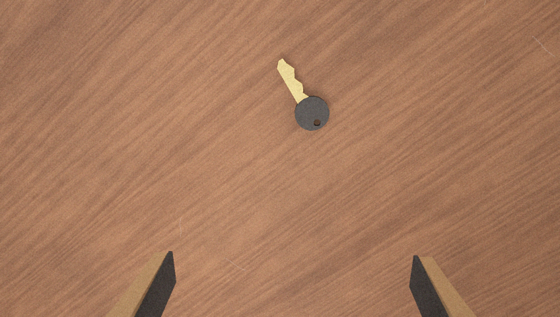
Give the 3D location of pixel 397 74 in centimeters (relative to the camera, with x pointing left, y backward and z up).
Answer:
(-6.3, -20.1, 4.5)

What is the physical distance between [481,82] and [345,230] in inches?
4.47

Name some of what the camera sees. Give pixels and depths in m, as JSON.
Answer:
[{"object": "key", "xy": [305, 102], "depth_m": 0.204}]

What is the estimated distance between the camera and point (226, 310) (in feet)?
0.847

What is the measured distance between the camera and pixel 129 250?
9.56 inches

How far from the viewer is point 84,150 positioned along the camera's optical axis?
0.721 ft

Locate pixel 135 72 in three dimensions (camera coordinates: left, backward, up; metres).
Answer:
(0.079, -0.204, 0.046)

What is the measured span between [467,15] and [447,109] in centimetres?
4.8

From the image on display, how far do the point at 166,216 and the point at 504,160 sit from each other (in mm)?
204

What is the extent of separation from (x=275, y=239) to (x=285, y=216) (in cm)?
1.7

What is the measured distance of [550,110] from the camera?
20.6 cm

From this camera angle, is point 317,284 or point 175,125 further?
point 317,284

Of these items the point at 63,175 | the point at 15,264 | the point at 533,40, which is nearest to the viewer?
the point at 533,40

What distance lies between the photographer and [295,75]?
0.202 m

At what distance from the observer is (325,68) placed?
201mm

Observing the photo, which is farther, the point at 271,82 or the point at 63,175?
the point at 63,175

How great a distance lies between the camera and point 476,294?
0.249 m

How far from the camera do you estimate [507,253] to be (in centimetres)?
23.8
